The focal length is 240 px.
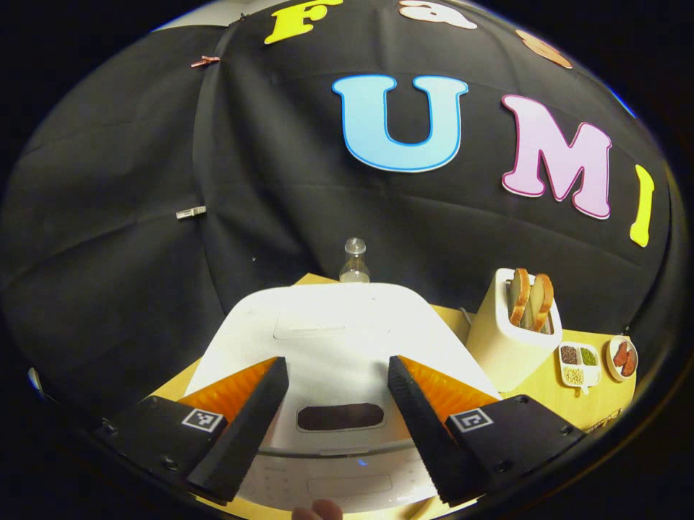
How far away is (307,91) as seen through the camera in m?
0.453

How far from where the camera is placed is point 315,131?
0.509 m

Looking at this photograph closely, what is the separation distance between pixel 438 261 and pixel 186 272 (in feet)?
2.664

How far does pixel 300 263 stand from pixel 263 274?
185 mm

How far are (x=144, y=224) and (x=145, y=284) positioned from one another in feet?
0.736

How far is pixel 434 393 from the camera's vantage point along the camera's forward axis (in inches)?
3.82

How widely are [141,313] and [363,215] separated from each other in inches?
31.42

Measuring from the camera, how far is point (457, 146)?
419 mm

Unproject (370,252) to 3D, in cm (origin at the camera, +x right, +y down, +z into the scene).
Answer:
(6.3, -2.3, 61.7)

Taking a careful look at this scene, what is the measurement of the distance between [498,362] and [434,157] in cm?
47.6

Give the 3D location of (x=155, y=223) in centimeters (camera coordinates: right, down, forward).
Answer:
(-60.1, -13.6, 53.5)

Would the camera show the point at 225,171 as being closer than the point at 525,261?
No

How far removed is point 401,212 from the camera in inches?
21.24

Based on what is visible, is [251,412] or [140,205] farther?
[140,205]

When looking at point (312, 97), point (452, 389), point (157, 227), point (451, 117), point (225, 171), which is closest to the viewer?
point (452, 389)

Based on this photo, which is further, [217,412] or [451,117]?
[451,117]

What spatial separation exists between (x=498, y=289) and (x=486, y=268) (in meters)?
0.211

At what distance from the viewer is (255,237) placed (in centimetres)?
73.5

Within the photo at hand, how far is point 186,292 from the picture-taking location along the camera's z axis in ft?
2.246

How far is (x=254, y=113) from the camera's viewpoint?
52.2cm

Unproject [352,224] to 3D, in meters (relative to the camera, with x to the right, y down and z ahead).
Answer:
(0.015, -0.106, 0.598)

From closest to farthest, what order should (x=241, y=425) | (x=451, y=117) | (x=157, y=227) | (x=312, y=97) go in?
(x=241, y=425)
(x=451, y=117)
(x=312, y=97)
(x=157, y=227)

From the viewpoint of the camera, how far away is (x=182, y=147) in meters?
0.536
